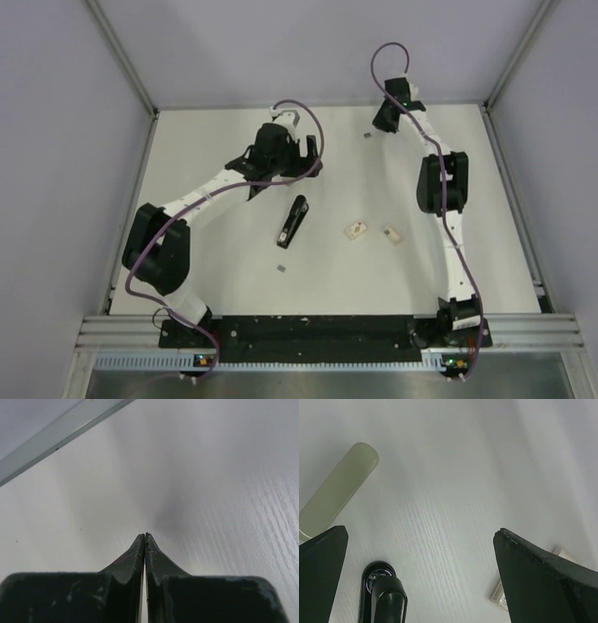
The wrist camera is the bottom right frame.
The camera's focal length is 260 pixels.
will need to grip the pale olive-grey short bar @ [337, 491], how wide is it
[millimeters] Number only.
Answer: 27
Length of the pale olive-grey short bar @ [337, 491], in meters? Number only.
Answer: 0.104
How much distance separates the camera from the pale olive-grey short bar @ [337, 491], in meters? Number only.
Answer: 0.229
